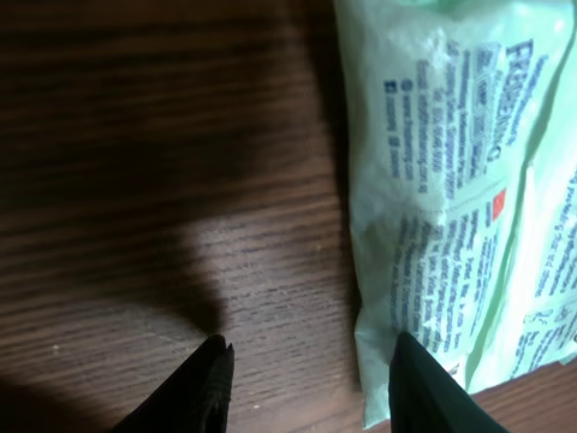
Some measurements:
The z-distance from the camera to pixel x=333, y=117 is 0.077m.
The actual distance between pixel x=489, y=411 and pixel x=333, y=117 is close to 0.150m.
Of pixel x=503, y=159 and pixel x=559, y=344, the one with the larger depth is pixel x=559, y=344.
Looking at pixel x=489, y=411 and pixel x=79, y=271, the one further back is pixel x=489, y=411.
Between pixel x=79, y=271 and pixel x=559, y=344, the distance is 0.142m.
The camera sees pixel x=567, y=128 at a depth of 0.079m.
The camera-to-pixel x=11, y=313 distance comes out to 0.083m.
